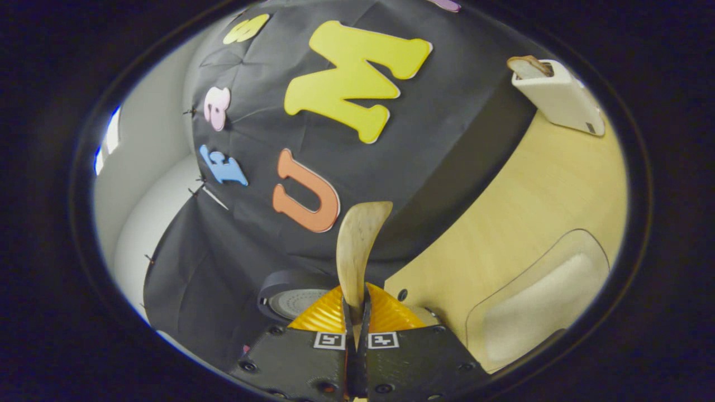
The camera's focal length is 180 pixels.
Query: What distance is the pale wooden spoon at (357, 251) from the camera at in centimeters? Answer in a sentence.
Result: The depth of the pale wooden spoon at (357, 251) is 10.5 cm.
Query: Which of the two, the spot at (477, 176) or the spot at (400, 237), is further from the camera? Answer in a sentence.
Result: Of the spot at (477, 176) and the spot at (400, 237), the one with the larger depth is the spot at (400, 237).
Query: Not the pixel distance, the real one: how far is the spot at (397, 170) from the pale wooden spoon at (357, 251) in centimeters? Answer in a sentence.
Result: The spot at (397, 170) and the pale wooden spoon at (357, 251) are 47.5 cm apart.
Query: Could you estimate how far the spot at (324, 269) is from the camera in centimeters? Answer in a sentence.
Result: In camera coordinates, the spot at (324, 269) has a depth of 110.0 cm.
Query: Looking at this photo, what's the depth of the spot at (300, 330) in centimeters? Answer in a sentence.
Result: The estimated depth of the spot at (300, 330) from the camera is 7.0 cm.
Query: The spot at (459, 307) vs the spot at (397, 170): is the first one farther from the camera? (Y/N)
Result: N.
